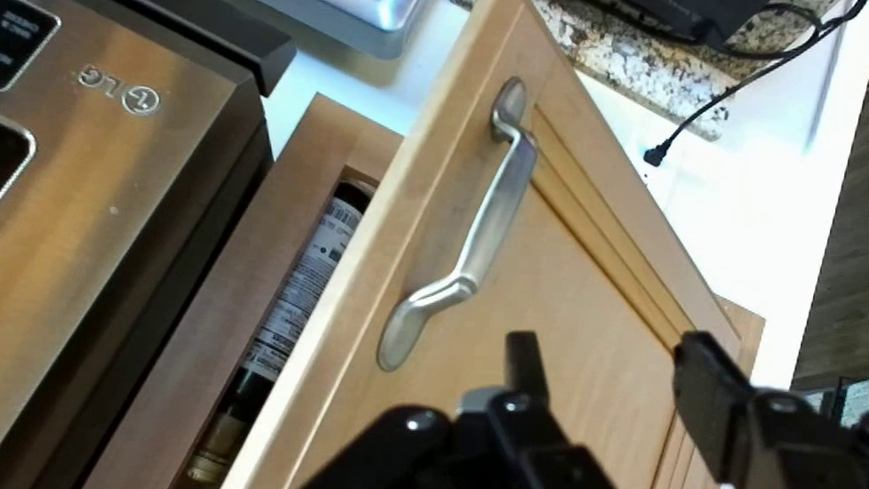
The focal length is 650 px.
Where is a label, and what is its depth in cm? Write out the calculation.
Location: (309, 276)
Opposite edges: (257, 374), (348, 205)
Apparent span = sqrt((348 - 257)^2 + (374 - 205)^2) = 192 px
True span: about 14.0 cm
Depth = focal length * true span / apparent span = 650 * 14.0 / 192 = 47.4 cm
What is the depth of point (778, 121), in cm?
97.3
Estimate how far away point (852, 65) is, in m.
1.031
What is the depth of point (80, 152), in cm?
31.8
